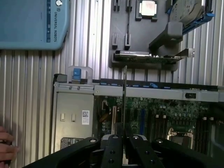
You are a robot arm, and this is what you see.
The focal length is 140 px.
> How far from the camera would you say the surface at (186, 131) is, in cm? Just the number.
39.5
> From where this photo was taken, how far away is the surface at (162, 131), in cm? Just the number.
39.4
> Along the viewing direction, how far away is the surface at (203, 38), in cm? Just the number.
41.4
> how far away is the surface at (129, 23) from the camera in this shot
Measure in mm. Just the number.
397
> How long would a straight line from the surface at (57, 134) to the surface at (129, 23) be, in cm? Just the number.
34.1
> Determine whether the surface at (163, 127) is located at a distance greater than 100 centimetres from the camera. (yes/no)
no
